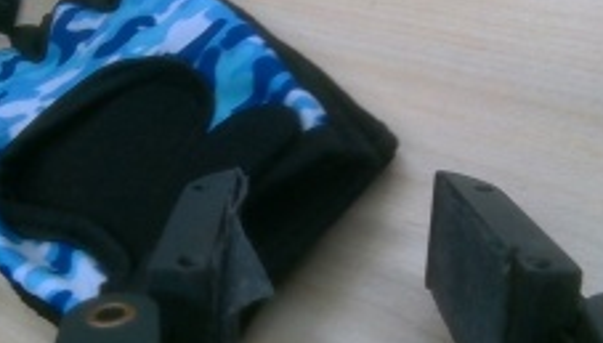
### does the spot at pixel (14,243) sit closer to the lens than the spot at pixel (588,331) does
Answer yes or no.
no

### Checking: how far is the spot at pixel (583,325) from my camera right now in inches? A rough figure will do. Answer in a sentence.
From the viewpoint of this photo, the spot at pixel (583,325) is 3 inches away.

### Depth ordering question: the spot at pixel (474,3) in front of the spot at pixel (213,134) relative to the camera? Answer yes or no.
no

### As seen in the photo, which lies farther from the camera: the spot at pixel (402,22) or the spot at pixel (351,280)? Answer in a sentence.
Between the spot at pixel (402,22) and the spot at pixel (351,280), the more distant from the lens is the spot at pixel (402,22).

### How far apart, point to point, are the spot at pixel (474,3) and the spot at pixel (14,243) in inches? A rough figure will do. Answer in a sentence.
A straight line from the spot at pixel (474,3) to the spot at pixel (14,243) would be 5 inches long.

### How far is it from the spot at pixel (213,134) over to the spot at pixel (583,325) in inches? A rough figure will do. Answer in a sentence.
The spot at pixel (583,325) lies at a distance from the spot at pixel (213,134) of about 3 inches.

